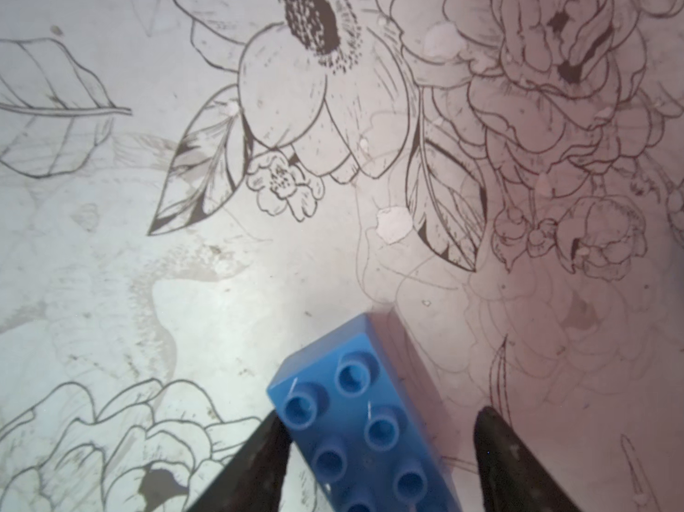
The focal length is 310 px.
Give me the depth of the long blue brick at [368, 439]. ~7.8 centimeters
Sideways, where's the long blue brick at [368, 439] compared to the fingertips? Left by 0.4 centimeters
